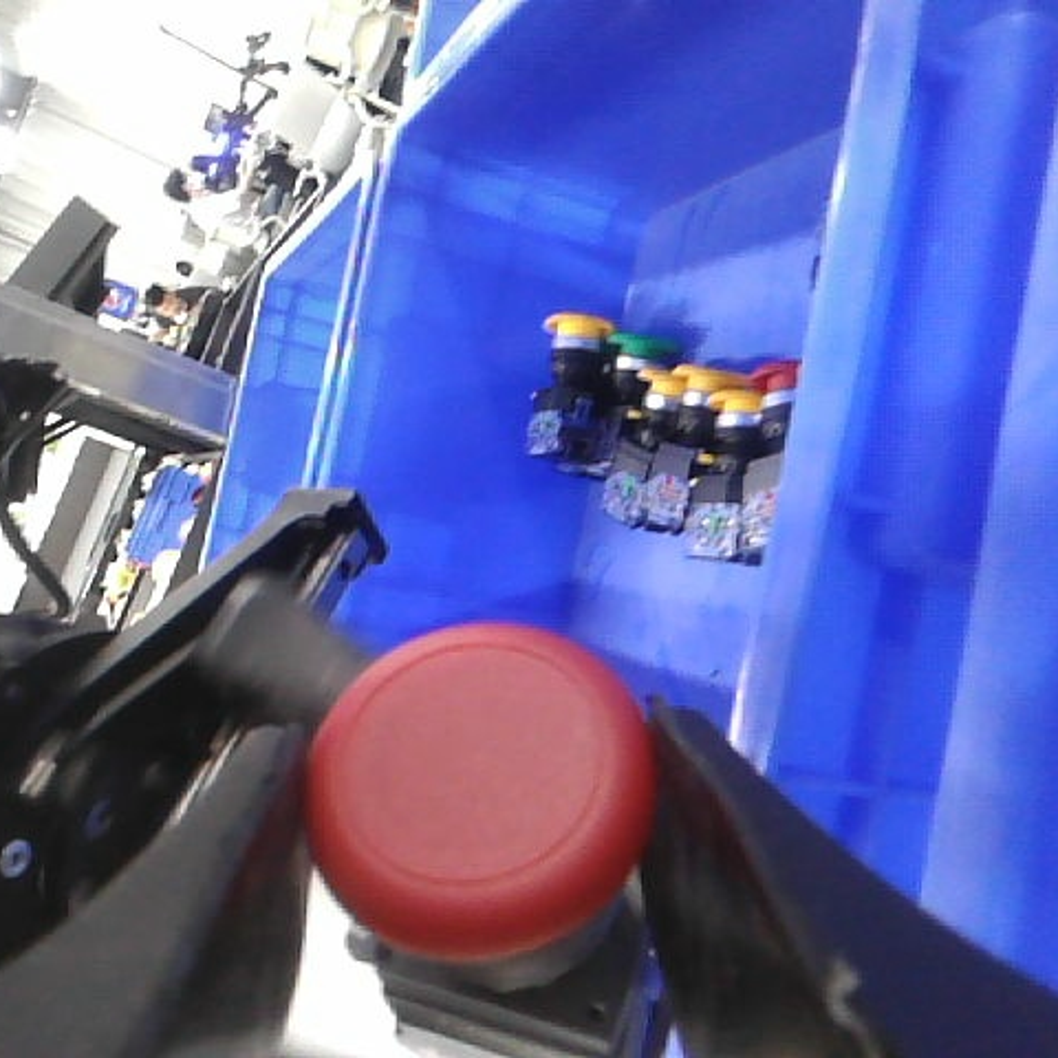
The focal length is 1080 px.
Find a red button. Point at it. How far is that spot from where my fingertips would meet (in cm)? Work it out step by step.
Where the fingertips would meet: pixel (478, 799), depth ≈ 11.7 cm
Red button: pixel (483, 785), depth ≈ 10.2 cm
Ahead = object depth - fingertip depth = 10.2 - 11.7 = -1.5 cm
Right of the fingertips ≈ 0.0 cm
Down from the fingertips ≈ -0.5 cm
Distance = √(ahead² + right² + down²) = √((-1.5)² + 0.0² + (-0.5)²) = 1.6 cm
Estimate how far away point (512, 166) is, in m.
0.597
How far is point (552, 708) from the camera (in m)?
0.107
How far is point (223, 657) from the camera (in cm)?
18.3
